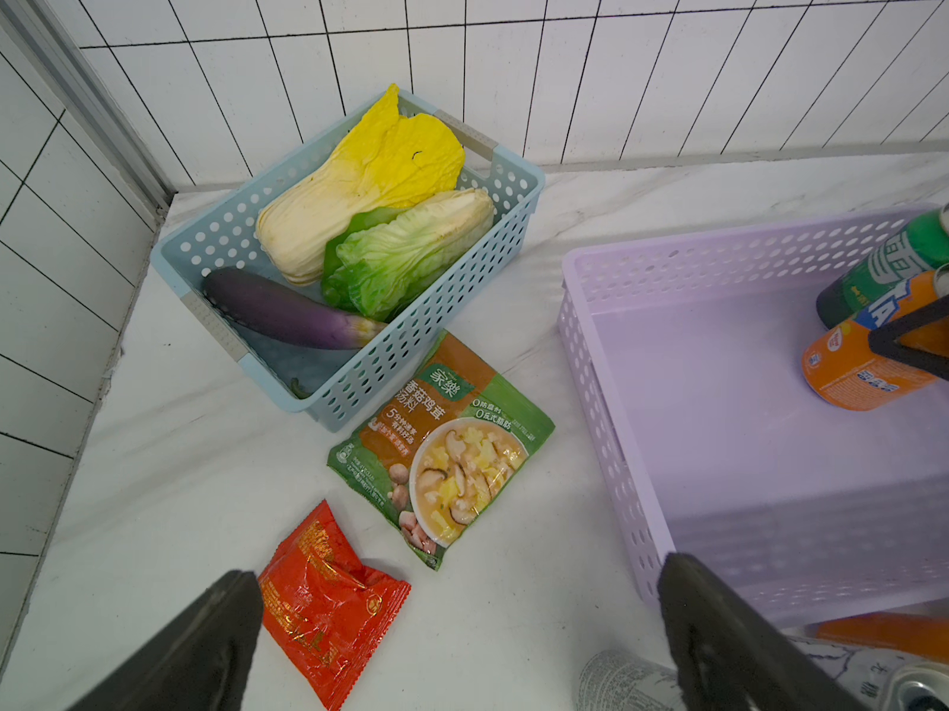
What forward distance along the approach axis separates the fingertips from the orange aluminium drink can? Around 203mm to go.
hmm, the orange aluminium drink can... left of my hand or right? From what I can see, right.
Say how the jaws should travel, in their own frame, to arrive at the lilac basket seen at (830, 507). Measured from the fingertips in the gripper frame, the lilac basket seen at (830, 507) lies 304mm right, 149mm down and 164mm forward.
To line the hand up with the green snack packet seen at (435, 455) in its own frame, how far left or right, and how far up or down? It's 1mm left and 124mm down in the gripper's frame.
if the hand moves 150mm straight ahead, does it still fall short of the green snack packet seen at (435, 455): yes
